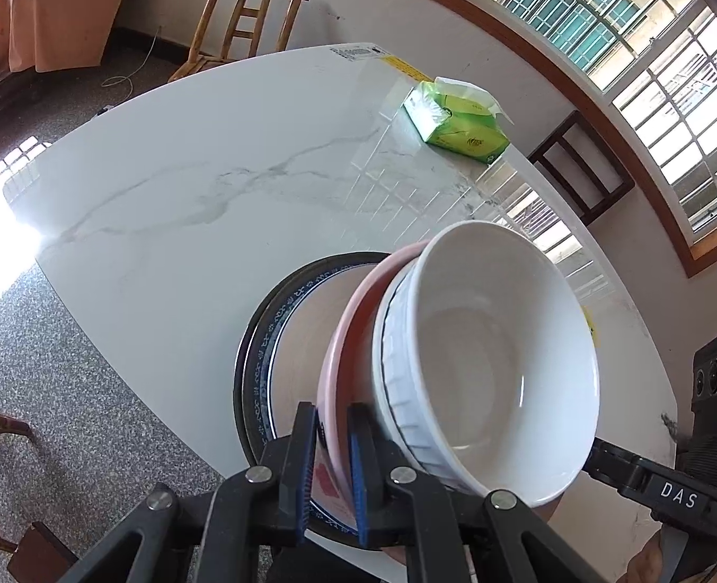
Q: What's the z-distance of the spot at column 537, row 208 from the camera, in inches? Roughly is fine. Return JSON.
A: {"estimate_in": 19}
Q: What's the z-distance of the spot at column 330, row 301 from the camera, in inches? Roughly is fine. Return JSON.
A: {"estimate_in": 7}
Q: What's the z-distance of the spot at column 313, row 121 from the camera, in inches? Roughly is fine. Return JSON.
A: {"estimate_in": 13}
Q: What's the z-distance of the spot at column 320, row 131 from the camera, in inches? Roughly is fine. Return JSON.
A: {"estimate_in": 13}
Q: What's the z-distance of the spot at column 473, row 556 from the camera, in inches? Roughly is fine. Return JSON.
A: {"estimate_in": 2}
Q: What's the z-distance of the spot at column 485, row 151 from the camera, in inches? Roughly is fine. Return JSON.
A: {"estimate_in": 17}
